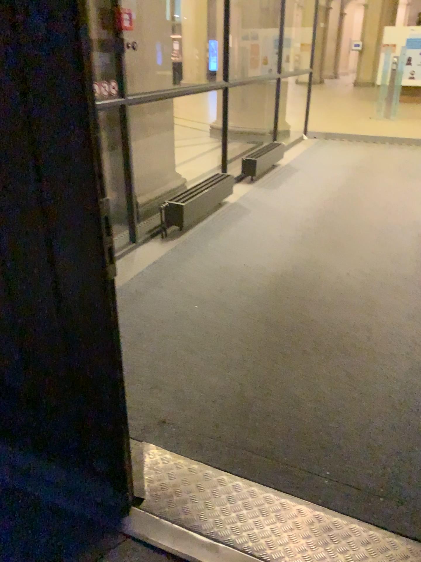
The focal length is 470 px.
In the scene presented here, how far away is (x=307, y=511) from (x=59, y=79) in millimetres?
1551

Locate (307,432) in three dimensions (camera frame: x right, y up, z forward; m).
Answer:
(0.42, -0.67, 2.00)

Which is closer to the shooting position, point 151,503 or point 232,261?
point 151,503

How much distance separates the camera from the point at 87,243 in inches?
45.0

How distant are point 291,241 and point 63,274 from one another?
290 centimetres

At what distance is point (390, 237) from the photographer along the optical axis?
13.2ft

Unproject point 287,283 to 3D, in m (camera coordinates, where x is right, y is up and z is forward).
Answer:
(0.54, -0.06, 3.25)

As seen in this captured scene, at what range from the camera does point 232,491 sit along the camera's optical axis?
1.70 m

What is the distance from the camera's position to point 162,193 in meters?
4.61

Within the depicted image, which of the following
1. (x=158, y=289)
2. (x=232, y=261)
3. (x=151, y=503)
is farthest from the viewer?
(x=232, y=261)

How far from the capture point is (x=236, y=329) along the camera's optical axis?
2729 mm

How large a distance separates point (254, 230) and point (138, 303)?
1579 millimetres

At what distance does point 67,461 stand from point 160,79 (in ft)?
12.2

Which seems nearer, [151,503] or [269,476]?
[151,503]

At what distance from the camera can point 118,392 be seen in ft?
4.51

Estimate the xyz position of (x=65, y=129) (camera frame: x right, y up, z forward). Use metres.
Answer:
(-0.33, 0.33, 1.06)

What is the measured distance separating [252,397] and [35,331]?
3.83ft

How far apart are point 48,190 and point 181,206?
3.10 metres

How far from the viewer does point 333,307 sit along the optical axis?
2.95 m

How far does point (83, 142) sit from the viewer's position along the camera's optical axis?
106 cm

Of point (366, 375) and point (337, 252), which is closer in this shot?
point (366, 375)

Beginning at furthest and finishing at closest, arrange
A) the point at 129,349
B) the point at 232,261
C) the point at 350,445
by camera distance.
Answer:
1. the point at 232,261
2. the point at 129,349
3. the point at 350,445

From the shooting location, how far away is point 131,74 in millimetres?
4203
